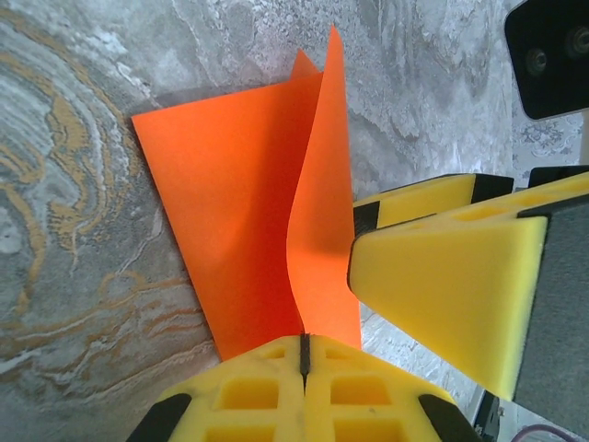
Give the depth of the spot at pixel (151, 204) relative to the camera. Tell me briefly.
The z-distance from the camera to the spot at pixel (151, 204) is 3.2 in.

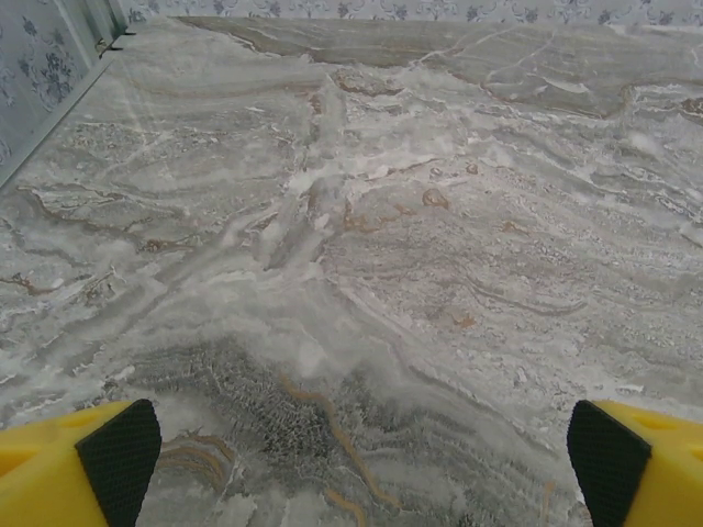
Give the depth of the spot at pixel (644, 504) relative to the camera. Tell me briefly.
The z-distance from the camera to the spot at pixel (644, 504) is 2.7 in.

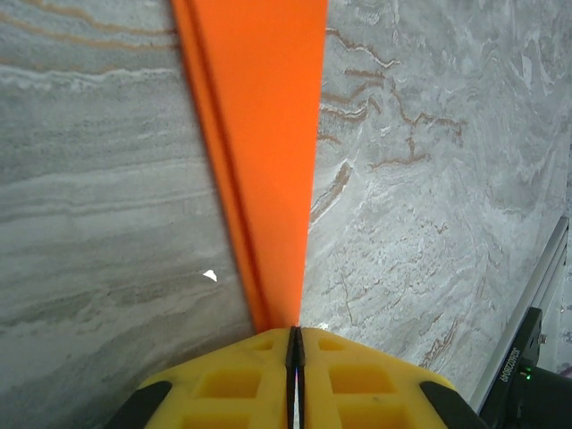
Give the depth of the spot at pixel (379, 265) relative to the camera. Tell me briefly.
The z-distance from the camera to the spot at pixel (379, 265) is 5.2 in.

